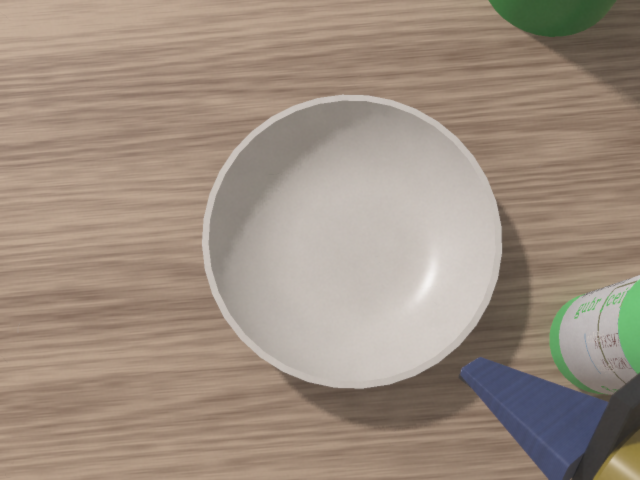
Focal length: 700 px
- the bowl @ 352,241 distance from lens: 35.0 cm
- the surface at 365,283 distance from viewpoint: 34.5 cm
- the surface at 439,256 depth estimate: 34.5 cm
- Distance (the surface at 412,221, the bowl @ 352,241): 3.2 cm
- depth reading for the surface at 197,252: 35.3 cm
